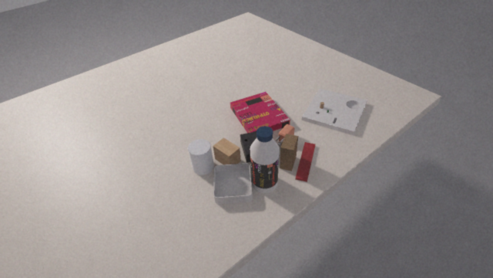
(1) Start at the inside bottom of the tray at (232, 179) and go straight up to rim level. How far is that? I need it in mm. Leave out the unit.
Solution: 20
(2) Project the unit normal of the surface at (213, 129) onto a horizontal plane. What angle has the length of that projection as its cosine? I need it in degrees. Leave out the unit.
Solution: 90
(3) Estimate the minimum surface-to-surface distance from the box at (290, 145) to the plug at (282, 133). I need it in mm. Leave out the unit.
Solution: 22
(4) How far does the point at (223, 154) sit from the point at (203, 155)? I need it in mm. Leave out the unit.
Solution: 49
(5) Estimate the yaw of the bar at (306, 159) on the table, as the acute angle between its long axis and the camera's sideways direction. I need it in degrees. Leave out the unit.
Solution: 72
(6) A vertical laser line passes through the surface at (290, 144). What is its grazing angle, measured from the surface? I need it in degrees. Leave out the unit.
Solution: 89
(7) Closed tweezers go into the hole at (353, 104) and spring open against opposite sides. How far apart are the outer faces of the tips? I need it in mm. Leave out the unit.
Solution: 38
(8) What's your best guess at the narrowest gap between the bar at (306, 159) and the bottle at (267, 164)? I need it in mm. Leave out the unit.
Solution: 38
